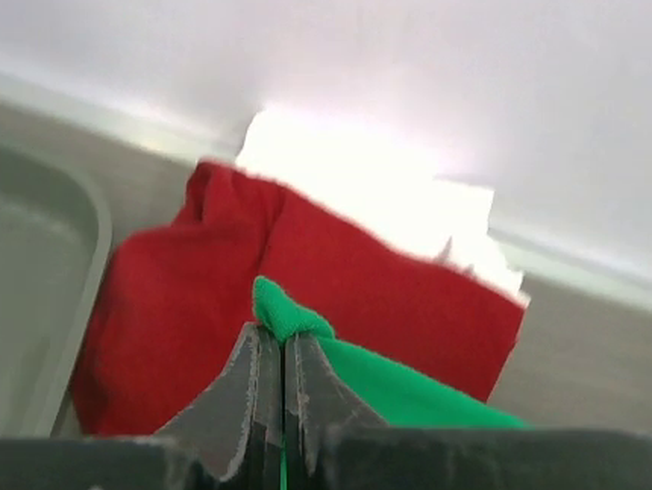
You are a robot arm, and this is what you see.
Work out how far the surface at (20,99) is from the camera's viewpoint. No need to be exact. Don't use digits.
forty-seven centimetres
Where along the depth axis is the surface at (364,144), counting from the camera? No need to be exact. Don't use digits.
forty-seven centimetres
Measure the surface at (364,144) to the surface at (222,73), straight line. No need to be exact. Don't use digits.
twelve centimetres
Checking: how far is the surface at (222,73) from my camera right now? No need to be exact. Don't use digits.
forty-four centimetres
